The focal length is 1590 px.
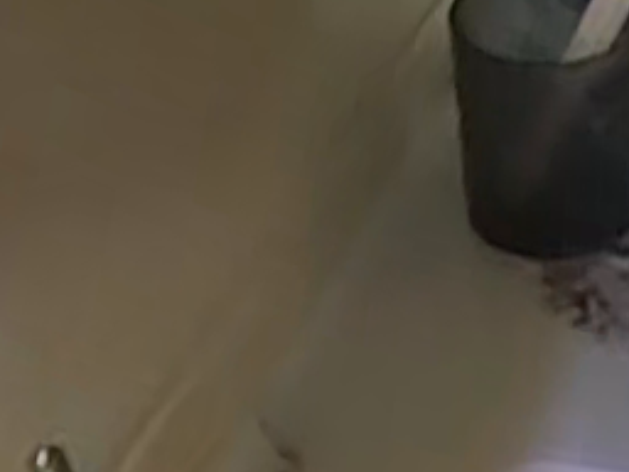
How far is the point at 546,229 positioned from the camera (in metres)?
0.649

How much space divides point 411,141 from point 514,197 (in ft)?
0.224

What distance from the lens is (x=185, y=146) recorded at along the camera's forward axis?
0.732 meters

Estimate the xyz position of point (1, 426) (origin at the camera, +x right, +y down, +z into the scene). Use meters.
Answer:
(-0.153, 0.093, 0.810)

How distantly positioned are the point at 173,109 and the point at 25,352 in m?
0.156

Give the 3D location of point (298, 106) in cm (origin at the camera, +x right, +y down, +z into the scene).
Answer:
(-0.7, -5.8, 71.3)

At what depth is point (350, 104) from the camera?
0.703 m

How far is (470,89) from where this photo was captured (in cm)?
63.0

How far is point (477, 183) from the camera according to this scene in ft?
2.144

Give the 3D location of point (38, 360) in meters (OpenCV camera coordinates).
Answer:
(-0.134, 0.060, 0.799)

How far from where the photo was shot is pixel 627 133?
0.616 meters

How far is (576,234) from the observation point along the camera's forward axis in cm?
64.6

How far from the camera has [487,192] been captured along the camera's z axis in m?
0.651

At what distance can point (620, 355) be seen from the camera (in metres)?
0.606

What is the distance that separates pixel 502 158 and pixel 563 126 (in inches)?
1.25
